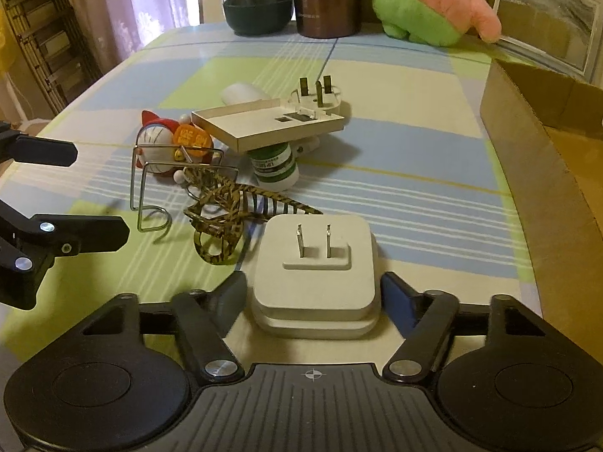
Query: Up or down in the image: which way must the small bottle move to reach the white two-pin charger?
A: up
B: down
Result: B
Query: Would a finger opening of 0.04m be too small for the white two-pin charger?
A: No
B: Yes
Result: B
Query: camera-relative depth of the small bottle versus the white two-pin charger: farther or closer?
A: closer
B: farther
Result: B
